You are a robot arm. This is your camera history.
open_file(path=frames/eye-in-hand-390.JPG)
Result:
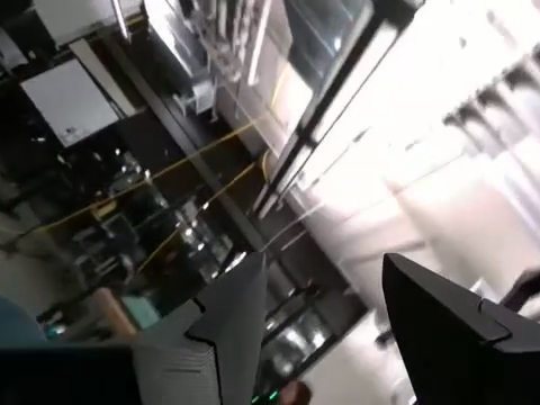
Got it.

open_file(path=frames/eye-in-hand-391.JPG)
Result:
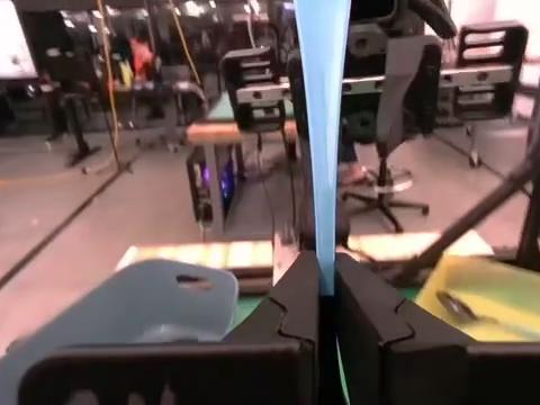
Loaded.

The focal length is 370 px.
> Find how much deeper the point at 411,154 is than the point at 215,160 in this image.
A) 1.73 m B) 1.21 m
A) 1.73 m
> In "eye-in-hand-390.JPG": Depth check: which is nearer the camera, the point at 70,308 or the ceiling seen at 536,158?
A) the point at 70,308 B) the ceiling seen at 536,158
B) the ceiling seen at 536,158
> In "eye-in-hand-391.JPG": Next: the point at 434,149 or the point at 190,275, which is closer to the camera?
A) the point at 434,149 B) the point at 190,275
B) the point at 190,275
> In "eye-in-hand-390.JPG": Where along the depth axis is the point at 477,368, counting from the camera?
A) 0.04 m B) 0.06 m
B) 0.06 m
